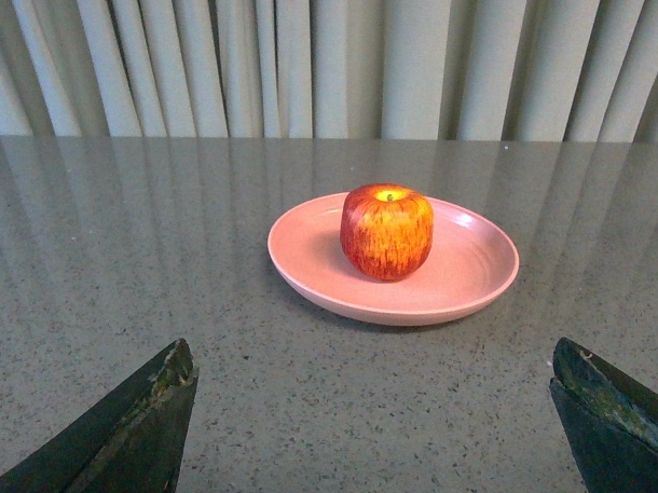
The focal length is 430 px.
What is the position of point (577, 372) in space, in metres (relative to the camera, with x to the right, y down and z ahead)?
(0.051, 0.026, 0.088)

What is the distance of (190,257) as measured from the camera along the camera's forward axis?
1.217ft

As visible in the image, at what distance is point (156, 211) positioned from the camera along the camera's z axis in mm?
453

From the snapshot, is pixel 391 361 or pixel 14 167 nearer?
pixel 391 361

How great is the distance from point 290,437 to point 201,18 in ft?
1.994

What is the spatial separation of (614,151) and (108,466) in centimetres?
80.1

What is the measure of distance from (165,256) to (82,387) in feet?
0.490

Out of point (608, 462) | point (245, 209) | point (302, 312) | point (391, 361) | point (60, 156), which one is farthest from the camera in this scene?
point (60, 156)

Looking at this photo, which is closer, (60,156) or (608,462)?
(608,462)

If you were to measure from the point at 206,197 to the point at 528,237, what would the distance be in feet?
1.126

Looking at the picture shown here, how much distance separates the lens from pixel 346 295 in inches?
12.50

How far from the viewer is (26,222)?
16.75 inches

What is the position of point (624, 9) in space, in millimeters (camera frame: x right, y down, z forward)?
(421, -338, 618)

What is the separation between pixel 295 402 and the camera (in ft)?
0.770

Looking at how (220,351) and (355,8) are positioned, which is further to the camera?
(355,8)

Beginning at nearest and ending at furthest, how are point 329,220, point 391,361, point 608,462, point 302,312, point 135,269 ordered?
1. point 608,462
2. point 391,361
3. point 302,312
4. point 135,269
5. point 329,220

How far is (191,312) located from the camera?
0.997ft

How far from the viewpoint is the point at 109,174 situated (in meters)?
0.553

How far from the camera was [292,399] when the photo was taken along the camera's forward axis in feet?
0.777

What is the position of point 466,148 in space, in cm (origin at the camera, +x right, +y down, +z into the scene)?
(21.6, -15.4, 68.0)

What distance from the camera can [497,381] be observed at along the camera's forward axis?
252mm

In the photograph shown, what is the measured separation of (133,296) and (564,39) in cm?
68.8

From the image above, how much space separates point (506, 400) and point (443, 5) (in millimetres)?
582
